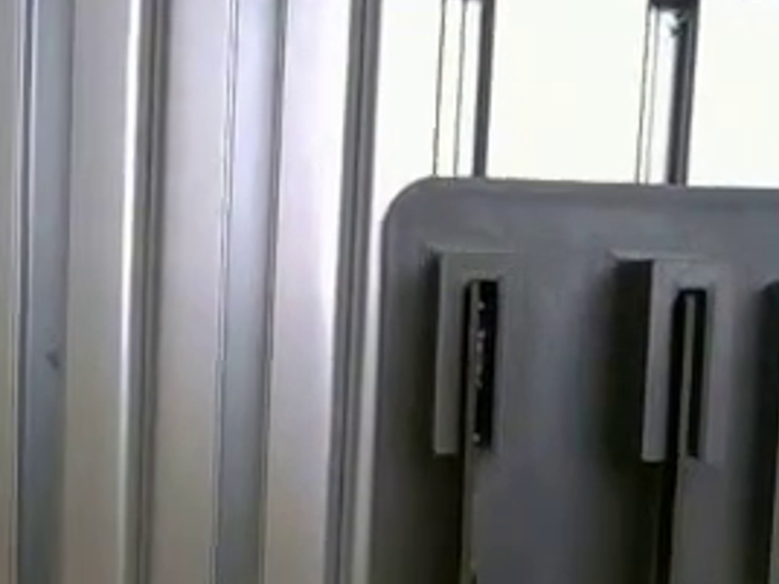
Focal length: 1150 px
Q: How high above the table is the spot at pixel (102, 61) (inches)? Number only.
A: 0.0
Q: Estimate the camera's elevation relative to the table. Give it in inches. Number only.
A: 8.8
